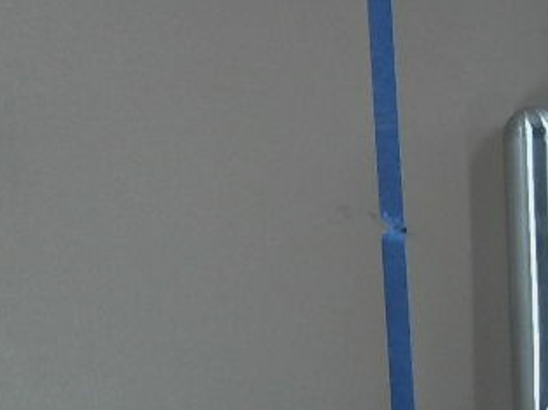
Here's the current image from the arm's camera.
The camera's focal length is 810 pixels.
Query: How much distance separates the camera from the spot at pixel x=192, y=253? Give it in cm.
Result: 34.8
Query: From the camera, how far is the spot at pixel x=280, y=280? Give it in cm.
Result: 34.6
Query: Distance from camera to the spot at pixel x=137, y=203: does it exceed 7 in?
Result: yes
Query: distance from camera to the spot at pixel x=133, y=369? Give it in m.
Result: 0.354
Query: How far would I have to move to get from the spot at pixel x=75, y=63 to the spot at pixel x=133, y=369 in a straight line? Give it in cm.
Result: 13.2
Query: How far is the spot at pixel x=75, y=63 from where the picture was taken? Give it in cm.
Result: 34.4
